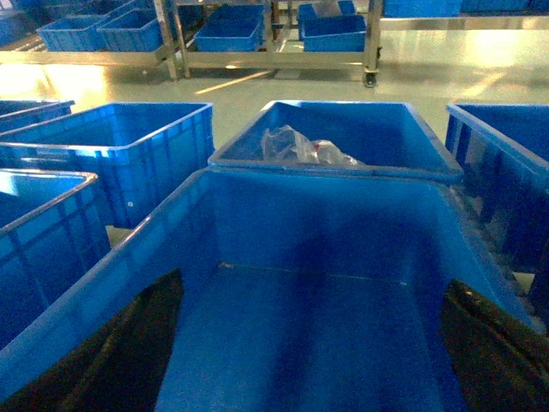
line length the spot at (57, 318) to the blue bin near (326, 223) (cm): 33.5
the spot at (57, 318) depth from viewpoint (cm): 23.6
farther from lens, the spot at (319, 332) or the spot at (302, 156): spot at (302, 156)
Distance (the spot at (302, 192), the spot at (335, 361)) (cm): 21.6
distant one of the spot at (367, 293), the spot at (335, 361): spot at (367, 293)
camera range to the blue bin near (326, 223) (cm): 48.6
depth of the spot at (506, 223) (cm): 54.0
